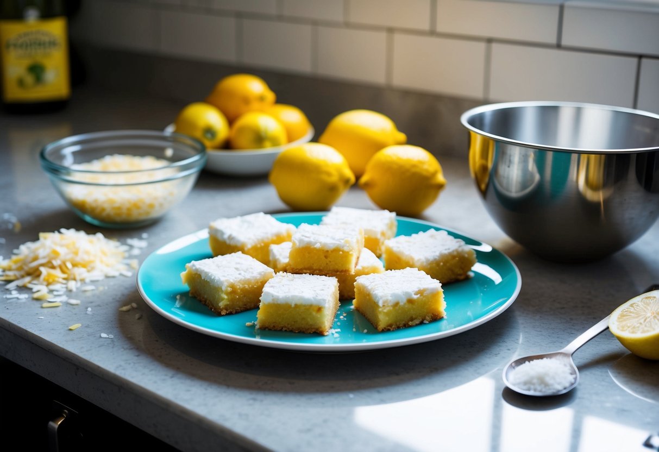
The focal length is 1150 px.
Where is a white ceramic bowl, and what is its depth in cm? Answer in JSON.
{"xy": [246, 158], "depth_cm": 110.2}
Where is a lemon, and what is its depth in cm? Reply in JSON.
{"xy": [310, 176], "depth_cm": 100.4}
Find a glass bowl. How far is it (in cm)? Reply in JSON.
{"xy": [123, 174], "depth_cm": 98.8}
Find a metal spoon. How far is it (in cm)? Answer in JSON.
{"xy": [556, 355], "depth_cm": 77.2}
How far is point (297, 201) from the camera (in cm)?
101.8
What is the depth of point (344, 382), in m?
0.76
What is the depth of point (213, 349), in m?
0.80
